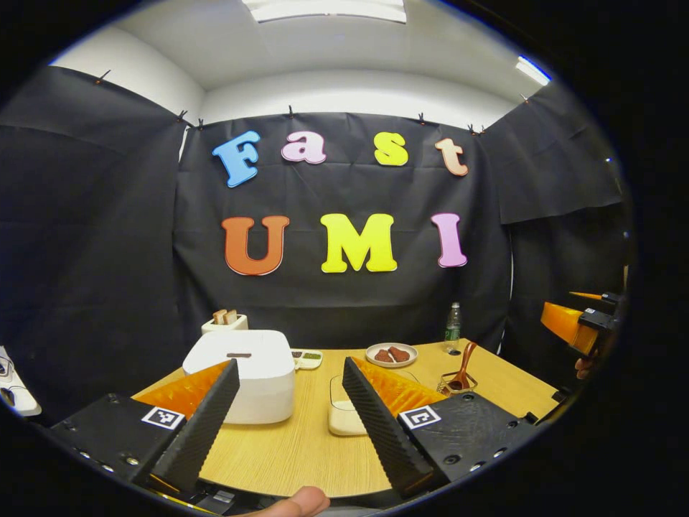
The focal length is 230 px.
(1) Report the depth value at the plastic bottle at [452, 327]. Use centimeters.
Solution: 73cm
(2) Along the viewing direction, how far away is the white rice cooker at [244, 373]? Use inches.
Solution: 12in
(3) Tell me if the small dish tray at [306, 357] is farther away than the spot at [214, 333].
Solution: yes
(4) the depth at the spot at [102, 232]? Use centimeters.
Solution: 46cm
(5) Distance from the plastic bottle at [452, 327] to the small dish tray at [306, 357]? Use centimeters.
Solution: 53cm
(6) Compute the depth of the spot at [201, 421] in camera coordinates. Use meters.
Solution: 0.06m
